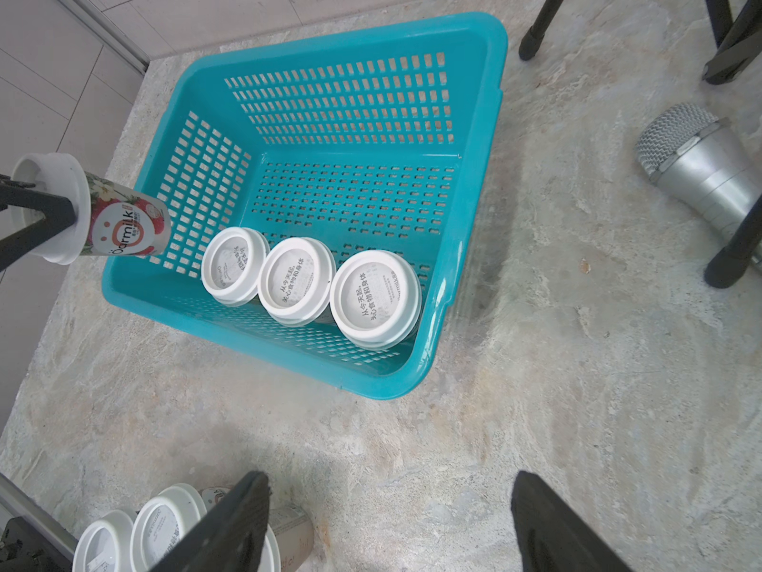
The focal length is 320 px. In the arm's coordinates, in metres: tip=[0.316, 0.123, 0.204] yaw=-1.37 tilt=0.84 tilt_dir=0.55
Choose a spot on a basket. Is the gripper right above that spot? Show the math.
Basket: at (486, 124)
Where the gripper would land: (475, 439)
Gap right in the picture ≈ 0.035 m
Gap up in the picture ≈ 0.188 m
Picture right, in the arm's axes = (cos(yaw), sin(yaw)) = (cos(-1.37), sin(-1.37)) = (0.199, -0.980)
Picture up, in the arm's axes = (-sin(yaw), cos(yaw)) = (0.980, 0.199)
Move = gap right × picture right + gap up × picture up = 0.035 × (0.199, -0.980) + 0.188 × (0.980, 0.199) = (0.191, 0.003) m
Target = tip + move = (0.316, 0.123) + (0.191, 0.003) = (0.507, 0.126) m
Length of the move = √(0.191² + 0.003²) = 0.191 m
Lined up (within 0.02 m)? 0.191 ≥ 0.02, so no
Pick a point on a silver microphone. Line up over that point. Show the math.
Silver microphone: at (738, 188)
Where the gripper would land: (475, 439)
Gap right in the picture ≈ 0.186 m
Gap up in the picture ≈ 0.152 m
Picture right, in the arm's axes = (cos(yaw), sin(yaw)) = (cos(-1.37), sin(-1.37)) = (0.199, -0.980)
Picture up, in the arm's axes = (-sin(yaw), cos(yaw)) = (0.980, 0.199)
Move = gap right × picture right + gap up × picture up = 0.186 × (0.199, -0.980) + 0.152 × (0.980, 0.199) = (0.186, -0.152) m
Target = tip + move = (0.316, 0.123) + (0.186, -0.152) = (0.502, -0.029) m
Length of the move = √(0.186² + (-0.152)²) = 0.240 m
Lined up already (within 0.02 m)? 0.240 ≥ 0.02, so no
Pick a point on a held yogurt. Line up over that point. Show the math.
Held yogurt: at (114, 229)
Where the gripper would land: (475, 439)
Gap right in the picture ≈ -0.248 m
Gap up in the picture ≈ 0.146 m
Picture right, in the arm's axes = (cos(yaw), sin(yaw)) = (cos(-1.37), sin(-1.37)) = (0.199, -0.980)
Picture up, in the arm's axes = (-sin(yaw), cos(yaw)) = (0.980, 0.199)
Move = gap right × picture right + gap up × picture up = -0.248 × (0.199, -0.980) + 0.146 × (0.980, 0.199) = (0.094, 0.272) m
Target = tip + move = (0.316, 0.123) + (0.094, 0.272) = (0.410, 0.395) m
Length of the move = √(0.094² + 0.272²) = 0.288 m
Lined up already (within 0.02 m)? 0.288 ≥ 0.02, so no
